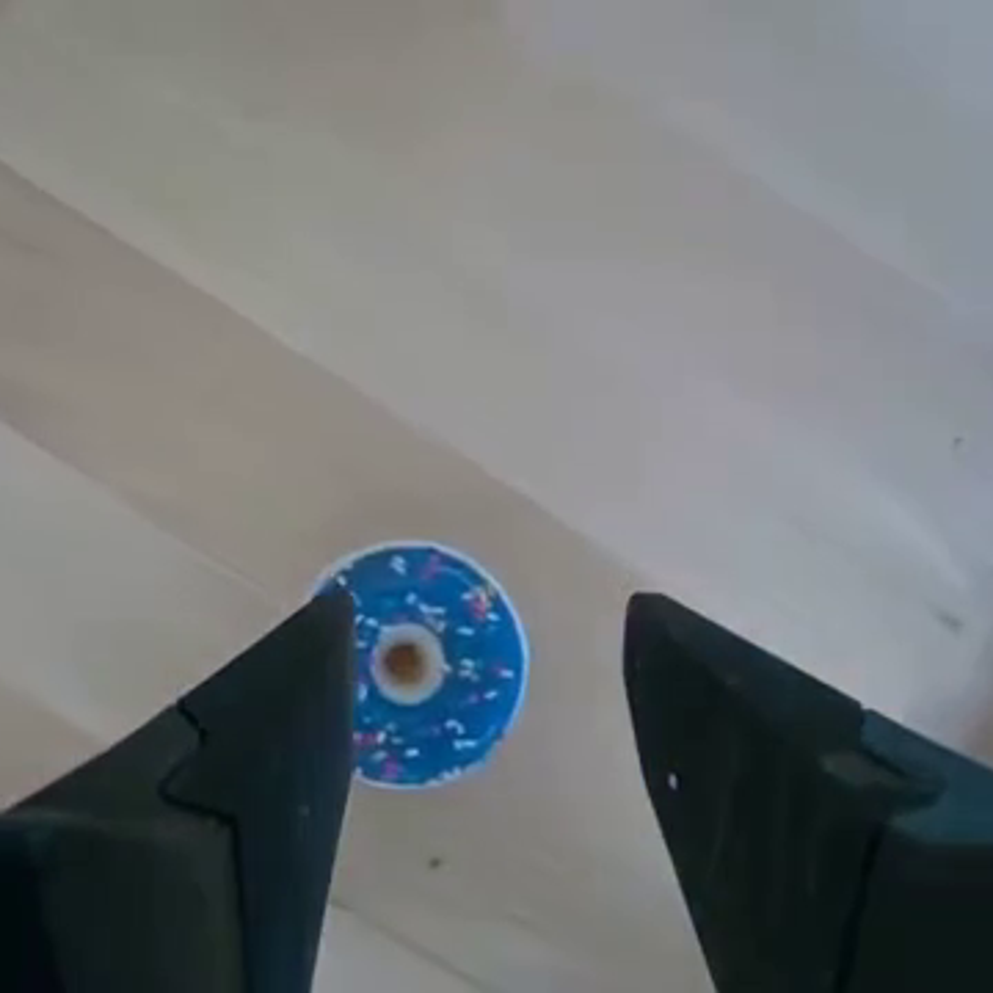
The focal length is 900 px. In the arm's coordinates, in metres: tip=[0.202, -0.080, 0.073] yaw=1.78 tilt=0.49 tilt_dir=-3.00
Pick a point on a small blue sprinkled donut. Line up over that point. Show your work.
Small blue sprinkled donut: at (420, 663)
Going straight down, the gripper lands at: (458, 630)
Gap right in the image ≈ -0.008 m
Gap up in the image ≈ -0.007 m
Image right, in the arm's axes = (cos(yaw), sin(yaw)) = (cos(1.78), sin(1.78)) = (-0.208, 0.978)
Image up, in the arm's axes = (-sin(yaw), cos(yaw)) = (-0.978, -0.208)
Move = gap right × image right + gap up × image up = -0.008 × (-0.208, 0.978) + (-0.007) × (-0.978, -0.208) = (0.009, -0.006) m
Goal = tip + move = (0.202, -0.080) + (0.009, -0.006) = (0.211, -0.086) m
Length of the move = √(0.009² + (-0.006)²) = 0.011 m
Lined up to begin with (within 0.02 m)? 0.011 < 0.02, so yes
